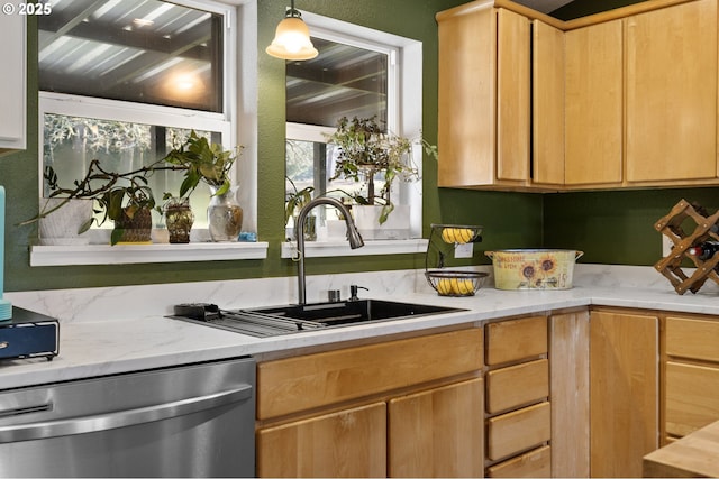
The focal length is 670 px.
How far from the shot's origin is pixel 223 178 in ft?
7.82

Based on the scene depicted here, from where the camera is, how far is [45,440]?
1391 mm

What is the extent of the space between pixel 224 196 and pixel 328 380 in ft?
2.82

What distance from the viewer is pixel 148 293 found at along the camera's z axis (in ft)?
7.30

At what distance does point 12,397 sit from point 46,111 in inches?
45.6

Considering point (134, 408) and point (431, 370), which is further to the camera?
point (431, 370)

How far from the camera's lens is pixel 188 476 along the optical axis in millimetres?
1600

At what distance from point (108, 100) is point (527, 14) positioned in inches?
75.8

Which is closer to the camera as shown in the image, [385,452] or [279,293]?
[385,452]

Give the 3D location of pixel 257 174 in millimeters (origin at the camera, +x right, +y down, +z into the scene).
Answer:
(-385, -247, 2539)

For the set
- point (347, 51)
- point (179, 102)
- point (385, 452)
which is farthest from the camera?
point (347, 51)

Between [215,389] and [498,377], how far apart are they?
116 centimetres

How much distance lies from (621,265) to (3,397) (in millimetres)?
2923

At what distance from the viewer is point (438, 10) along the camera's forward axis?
321 cm

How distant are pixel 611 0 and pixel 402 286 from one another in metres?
1.85

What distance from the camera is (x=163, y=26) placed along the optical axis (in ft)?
8.10

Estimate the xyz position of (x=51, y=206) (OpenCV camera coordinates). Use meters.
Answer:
(-0.94, -0.10, 2.05)

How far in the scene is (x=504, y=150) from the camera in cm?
302

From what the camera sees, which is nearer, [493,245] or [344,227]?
[344,227]

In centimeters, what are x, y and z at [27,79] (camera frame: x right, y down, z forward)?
(-100, -48, 203)

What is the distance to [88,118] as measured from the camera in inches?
89.4

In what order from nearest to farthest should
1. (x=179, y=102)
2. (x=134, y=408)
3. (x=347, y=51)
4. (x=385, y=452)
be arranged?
(x=134, y=408) → (x=385, y=452) → (x=179, y=102) → (x=347, y=51)

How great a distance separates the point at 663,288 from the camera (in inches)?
126
